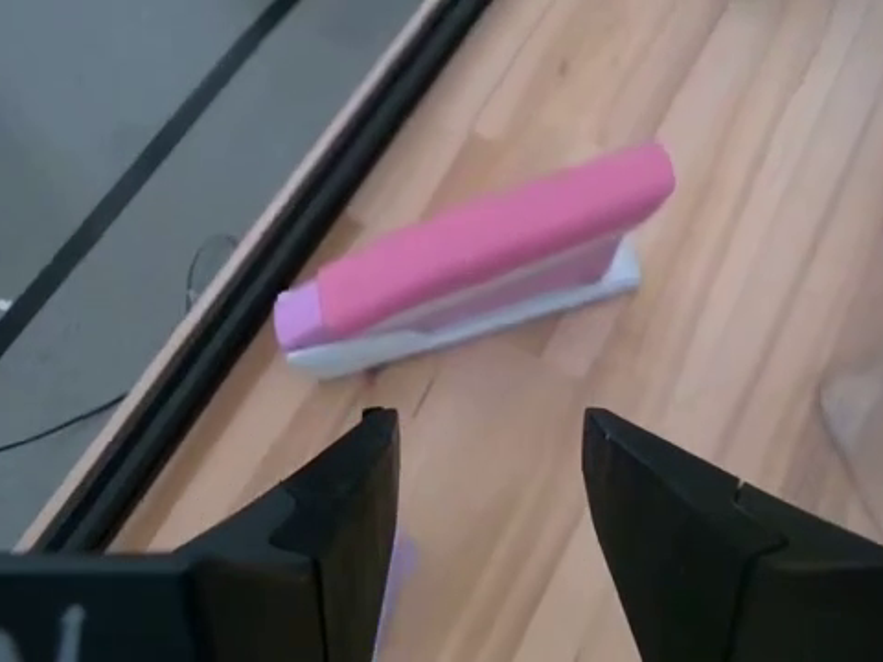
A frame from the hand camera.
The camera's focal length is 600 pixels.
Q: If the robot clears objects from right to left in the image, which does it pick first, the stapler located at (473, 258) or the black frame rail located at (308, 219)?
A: the stapler
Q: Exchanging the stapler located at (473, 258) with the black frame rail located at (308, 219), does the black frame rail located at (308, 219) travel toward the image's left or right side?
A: right
